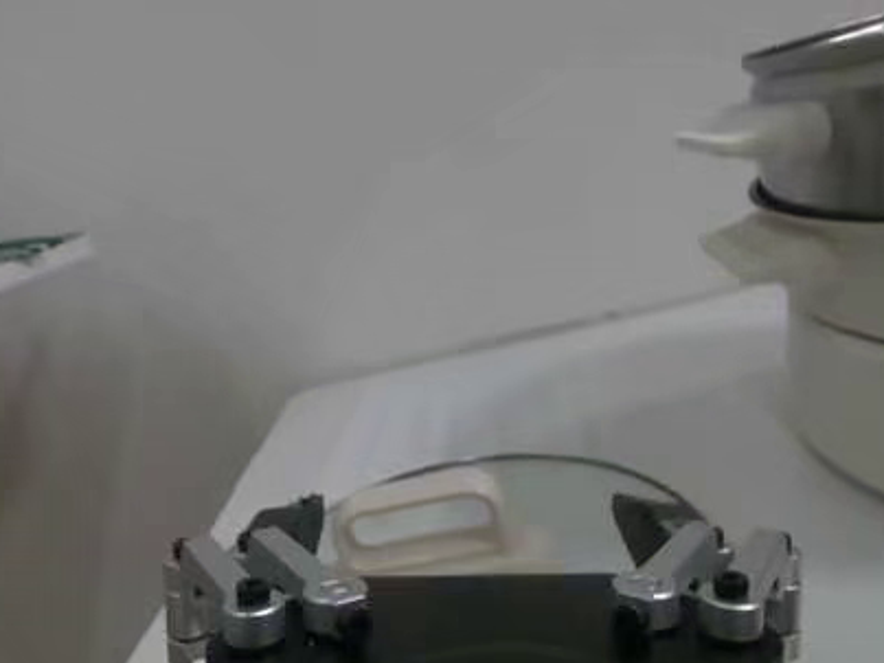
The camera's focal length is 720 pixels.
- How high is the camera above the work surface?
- 23.8 centimeters
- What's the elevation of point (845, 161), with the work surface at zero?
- 17.3 centimeters
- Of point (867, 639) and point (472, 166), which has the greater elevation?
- point (472, 166)
